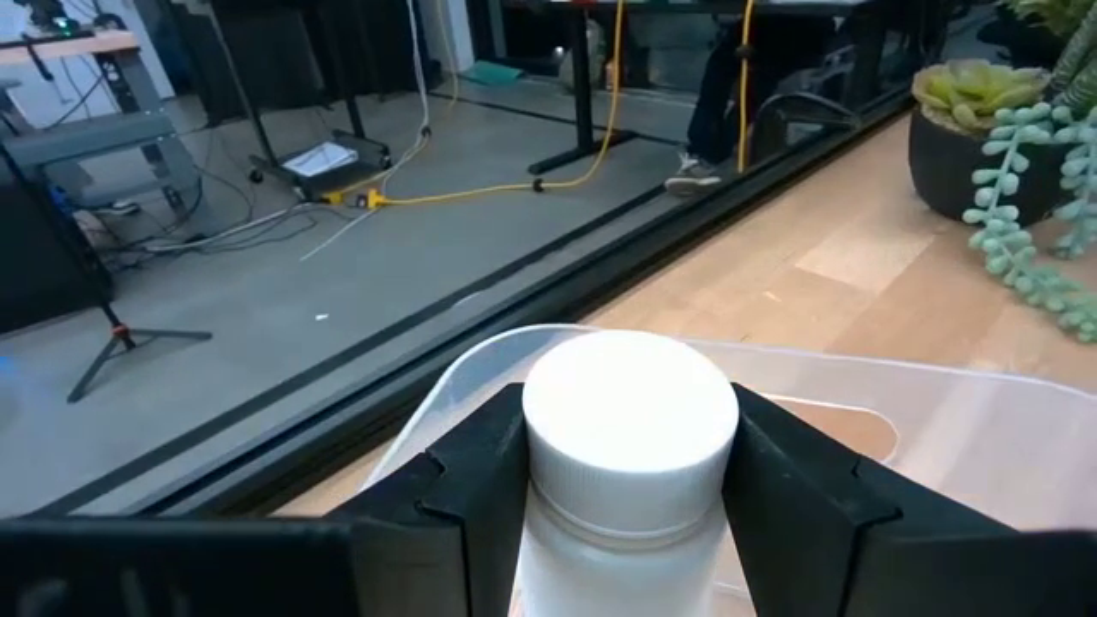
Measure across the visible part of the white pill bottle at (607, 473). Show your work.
Actual size: about 3.1 cm
Edge pixels: (530, 472), (722, 476)
Size in the image = sqrt((722 - 530)^2 + (476 - 472)^2) = 192 px
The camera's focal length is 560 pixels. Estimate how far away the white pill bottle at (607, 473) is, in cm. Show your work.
Depth = focal length * actual size / size in the image = 560 * 3.1 / 192 = 9.0 cm
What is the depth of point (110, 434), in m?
1.503
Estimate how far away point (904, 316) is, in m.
0.264
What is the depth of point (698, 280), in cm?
30.5
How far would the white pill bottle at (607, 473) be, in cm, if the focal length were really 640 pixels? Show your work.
Depth = focal length * actual size / size in the image = 640 * 3.1 / 192 = 10.3 cm
